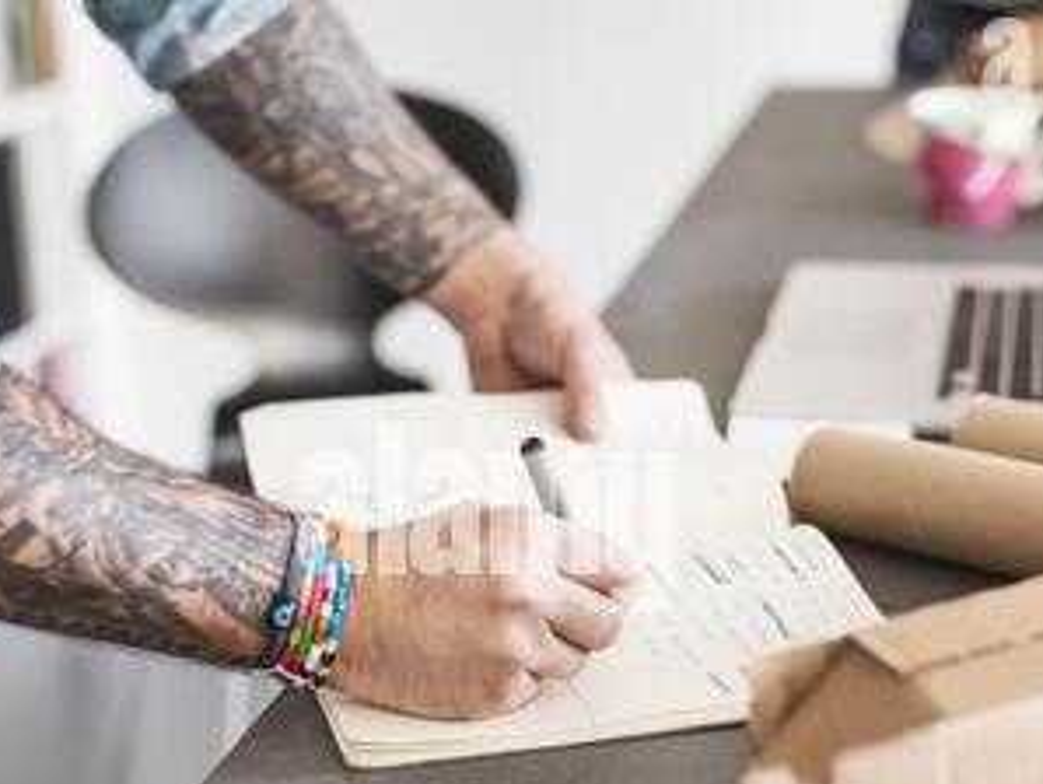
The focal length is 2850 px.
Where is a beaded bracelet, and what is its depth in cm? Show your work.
Position in the image: (309, 607)
Edges: (299, 684), (323, 519)
Size in the image = sqrt((323 - 299)^2 + (684 - 519)^2) = 167 px
Real size: about 7.0 cm
Distance = focal length * real size / size in the image = 2850 * 7.0 / 167 = 119.5 cm
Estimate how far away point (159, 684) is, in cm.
248.3
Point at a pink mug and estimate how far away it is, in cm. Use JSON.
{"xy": [985, 152], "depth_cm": 184.8}
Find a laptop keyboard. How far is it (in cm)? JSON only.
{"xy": [1034, 344], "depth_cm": 160.4}
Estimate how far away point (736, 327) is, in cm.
167.4
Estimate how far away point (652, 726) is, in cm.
118.7
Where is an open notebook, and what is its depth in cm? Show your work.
Position in the image: (607, 488)
Edges: (250, 453), (866, 621)
Size in the image = sqrt((866 - 250)^2 + (621 - 453)^2) = 638 px
Real size: about 29.9 cm
Distance = focal length * real size / size in the image = 2850 * 29.9 / 638 = 133.6 cm
